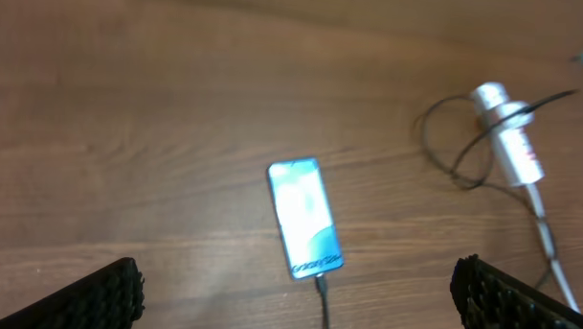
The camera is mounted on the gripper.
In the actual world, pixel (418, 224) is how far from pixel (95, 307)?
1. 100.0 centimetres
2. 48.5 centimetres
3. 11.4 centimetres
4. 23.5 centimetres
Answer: 2
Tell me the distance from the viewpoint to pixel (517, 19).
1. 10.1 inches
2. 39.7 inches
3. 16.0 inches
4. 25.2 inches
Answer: 4
